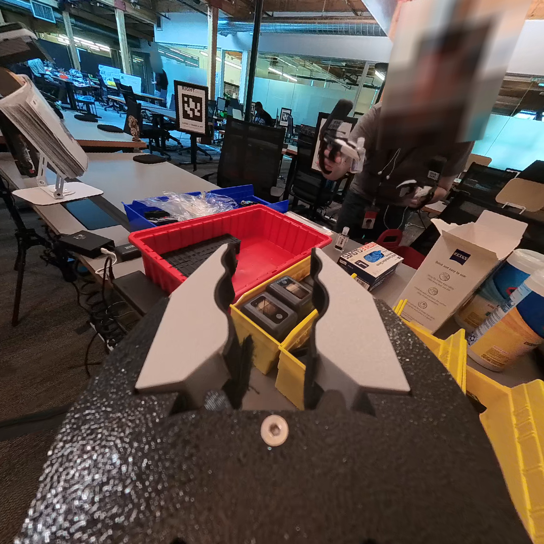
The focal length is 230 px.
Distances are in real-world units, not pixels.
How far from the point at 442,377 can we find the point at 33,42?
1497 mm

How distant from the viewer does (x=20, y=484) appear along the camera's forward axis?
741 millimetres

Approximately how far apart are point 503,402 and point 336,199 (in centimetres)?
318.8

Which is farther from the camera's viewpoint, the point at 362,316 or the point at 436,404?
the point at 362,316

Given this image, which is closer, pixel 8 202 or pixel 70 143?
pixel 70 143

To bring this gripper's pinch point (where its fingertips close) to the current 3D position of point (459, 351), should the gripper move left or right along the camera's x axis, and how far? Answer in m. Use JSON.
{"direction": "right", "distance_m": 0.302}

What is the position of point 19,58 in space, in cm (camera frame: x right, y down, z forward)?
(-90.9, -76.9, 82.1)

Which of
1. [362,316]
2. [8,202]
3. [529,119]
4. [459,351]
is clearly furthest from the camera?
[529,119]

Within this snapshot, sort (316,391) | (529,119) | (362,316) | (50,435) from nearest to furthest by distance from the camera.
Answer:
(362,316) → (316,391) → (50,435) → (529,119)

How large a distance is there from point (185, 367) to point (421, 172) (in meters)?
1.120

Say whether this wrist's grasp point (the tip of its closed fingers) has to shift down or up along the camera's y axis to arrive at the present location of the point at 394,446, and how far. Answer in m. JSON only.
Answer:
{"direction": "down", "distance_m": 0.051}

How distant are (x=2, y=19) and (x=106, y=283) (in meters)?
7.827

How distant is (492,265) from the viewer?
0.421 metres

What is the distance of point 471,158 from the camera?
305.6cm

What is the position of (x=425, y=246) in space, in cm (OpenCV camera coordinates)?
(74.8, -12.2, 111.2)

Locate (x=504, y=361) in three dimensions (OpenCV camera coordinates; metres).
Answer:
(0.468, 0.181, 0.460)

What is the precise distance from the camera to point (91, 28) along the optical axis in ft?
16.204

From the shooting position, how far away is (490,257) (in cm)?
41.6

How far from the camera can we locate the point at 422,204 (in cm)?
100.5

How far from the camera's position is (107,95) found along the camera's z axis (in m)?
4.843

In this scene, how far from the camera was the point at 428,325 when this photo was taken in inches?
20.76

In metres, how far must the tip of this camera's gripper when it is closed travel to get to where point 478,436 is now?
0.122

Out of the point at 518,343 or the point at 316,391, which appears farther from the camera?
the point at 518,343

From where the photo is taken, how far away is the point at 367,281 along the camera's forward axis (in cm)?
60.3

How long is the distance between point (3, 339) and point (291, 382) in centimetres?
154.5

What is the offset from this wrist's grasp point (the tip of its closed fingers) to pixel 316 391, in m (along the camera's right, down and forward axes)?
(0.056, 0.164, 0.134)

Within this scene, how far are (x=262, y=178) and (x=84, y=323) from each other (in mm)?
1463
